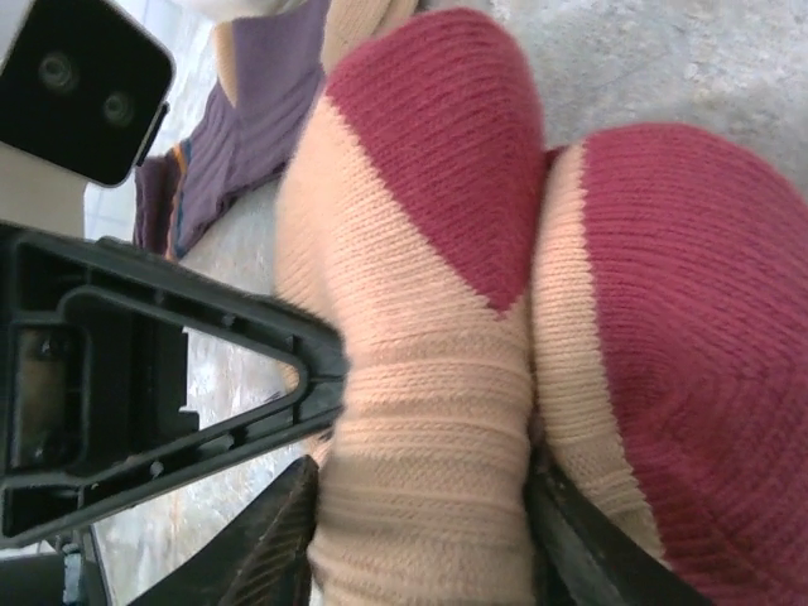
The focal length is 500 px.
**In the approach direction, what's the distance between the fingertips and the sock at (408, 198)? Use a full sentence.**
Depth-wise, along the approach, the sock at (408, 198) lies in front of the fingers by 0.8 centimeters.

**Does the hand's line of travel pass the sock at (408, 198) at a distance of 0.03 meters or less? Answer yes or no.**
no

